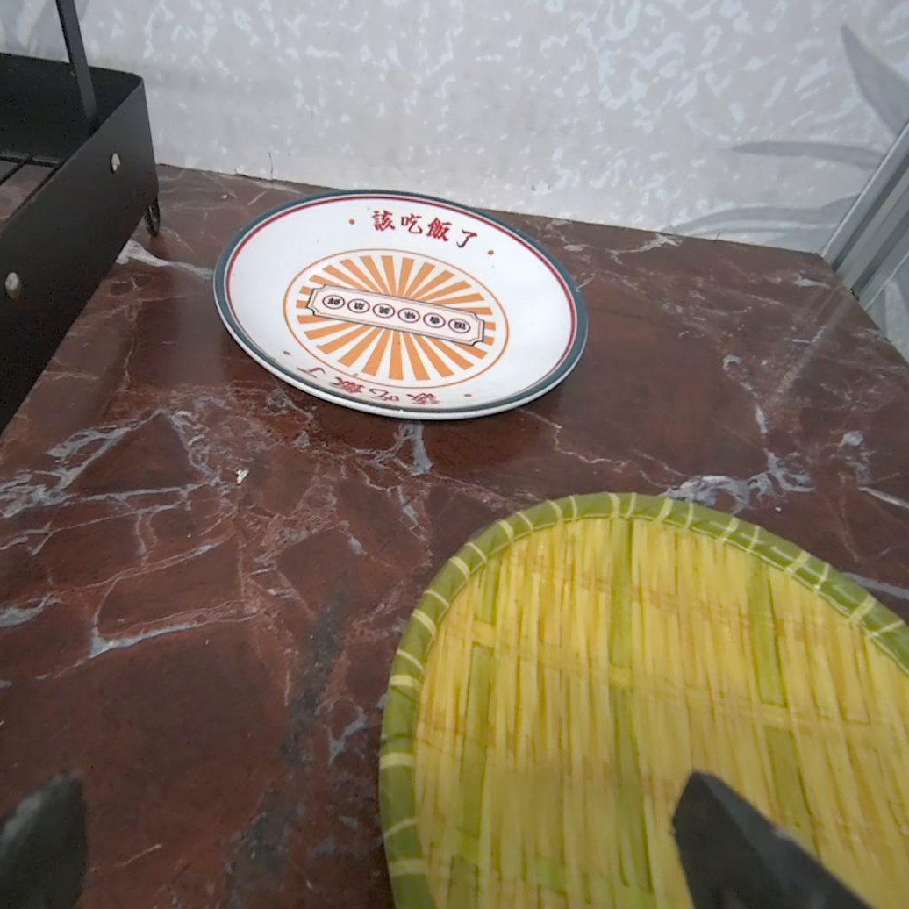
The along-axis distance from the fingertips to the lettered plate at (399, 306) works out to 0.244 metres.
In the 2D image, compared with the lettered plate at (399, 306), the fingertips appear lower.
